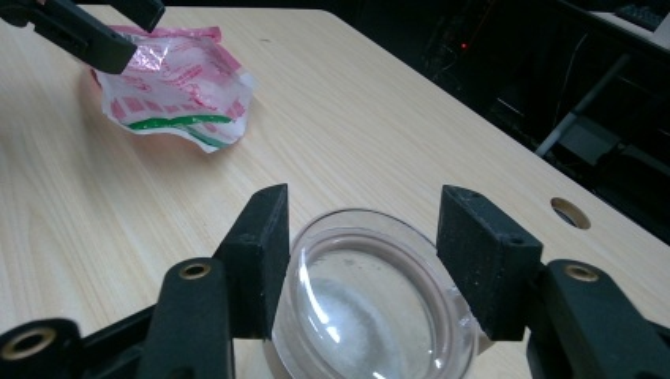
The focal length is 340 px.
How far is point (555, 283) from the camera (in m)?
0.062
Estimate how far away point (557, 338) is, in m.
0.063
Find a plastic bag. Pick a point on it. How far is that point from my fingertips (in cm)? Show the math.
Where the fingertips would meet: at (361, 209), depth ~ 11.2 cm
Plastic bag: at (182, 89), depth ~ 28.8 cm
Ahead = object depth - fingertip depth = 28.8 - 11.2 = 17.6 cm
Right of the fingertips ~ -13.7 cm
Down from the fingertips ~ -9.1 cm
Total distance = sqrt(ahead**2 + right**2 + down**2) = sqrt(17.6**2 + (-13.7)**2 + (-9.1)**2) = 24.1 cm
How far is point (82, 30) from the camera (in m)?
0.179
